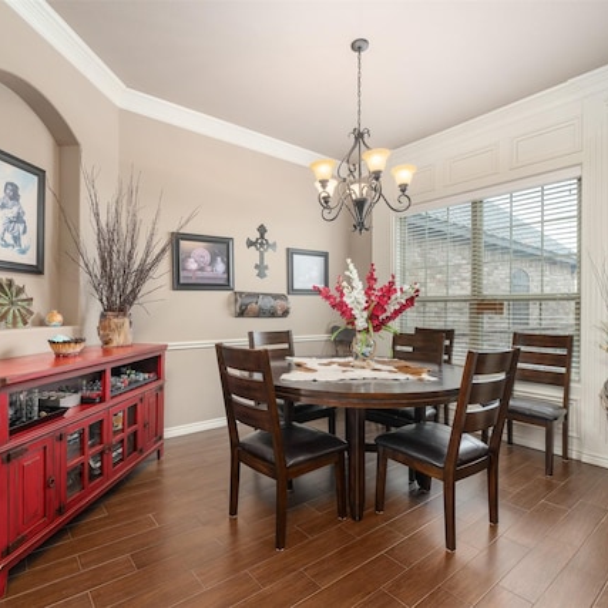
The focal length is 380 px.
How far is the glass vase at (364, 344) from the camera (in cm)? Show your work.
Endpoints: (363, 330), (363, 361)
Real span ≈ 20.8 cm
Span in the image = 361 − 330 = 31 px
Depth = focal length × real span / span in the image = 380 × 20.8 / 31 = 255.0 cm
